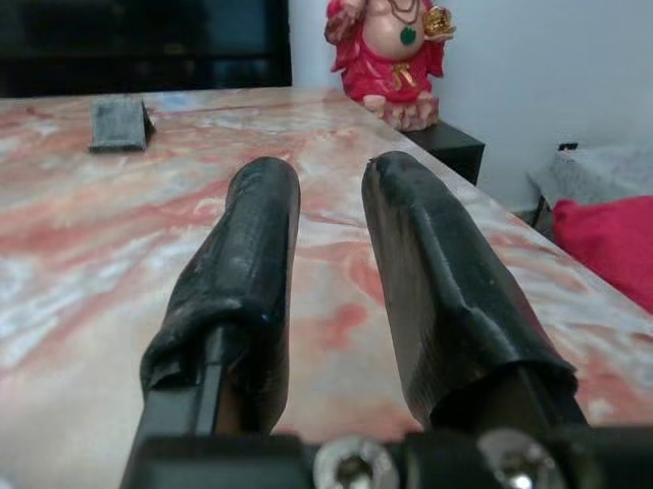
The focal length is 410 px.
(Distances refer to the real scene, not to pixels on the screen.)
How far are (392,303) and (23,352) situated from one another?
213 mm

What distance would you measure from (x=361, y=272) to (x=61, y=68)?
37.57 inches

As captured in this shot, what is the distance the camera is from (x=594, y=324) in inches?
9.26

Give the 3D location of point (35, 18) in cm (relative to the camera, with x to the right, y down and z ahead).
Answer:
(-59.4, -45.8, 83.8)

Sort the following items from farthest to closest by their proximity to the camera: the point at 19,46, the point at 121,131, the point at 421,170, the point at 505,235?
the point at 19,46
the point at 121,131
the point at 505,235
the point at 421,170

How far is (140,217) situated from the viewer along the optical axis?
327 mm

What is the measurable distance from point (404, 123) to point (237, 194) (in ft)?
3.244

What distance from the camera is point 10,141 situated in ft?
1.595

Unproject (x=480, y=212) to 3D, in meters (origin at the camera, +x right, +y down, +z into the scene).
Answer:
(0.135, -0.024, 0.349)

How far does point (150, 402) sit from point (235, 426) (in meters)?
0.014

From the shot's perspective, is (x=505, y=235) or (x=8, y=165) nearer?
(x=505, y=235)

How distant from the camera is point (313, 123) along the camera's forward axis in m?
0.559

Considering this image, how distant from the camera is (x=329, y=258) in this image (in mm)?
284

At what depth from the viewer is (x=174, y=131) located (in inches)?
20.41

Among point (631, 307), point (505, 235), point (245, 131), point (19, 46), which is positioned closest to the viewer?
point (631, 307)

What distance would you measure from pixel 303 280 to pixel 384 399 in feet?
0.319

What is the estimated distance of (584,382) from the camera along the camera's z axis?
0.199 metres

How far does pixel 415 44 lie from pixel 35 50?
2.782 feet

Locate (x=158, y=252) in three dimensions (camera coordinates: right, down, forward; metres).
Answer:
(-0.116, 0.008, 0.286)

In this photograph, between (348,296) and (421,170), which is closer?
(421,170)

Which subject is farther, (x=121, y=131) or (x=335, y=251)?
(x=121, y=131)

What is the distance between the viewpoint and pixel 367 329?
22.8 centimetres

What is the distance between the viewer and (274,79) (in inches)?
40.14
